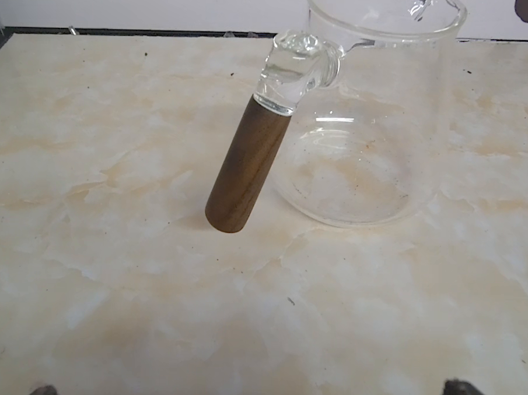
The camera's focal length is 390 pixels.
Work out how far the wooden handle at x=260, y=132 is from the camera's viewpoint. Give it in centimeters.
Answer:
17.0 cm
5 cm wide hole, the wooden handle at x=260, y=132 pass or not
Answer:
Yes
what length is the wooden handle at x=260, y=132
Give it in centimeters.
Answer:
6.0 cm
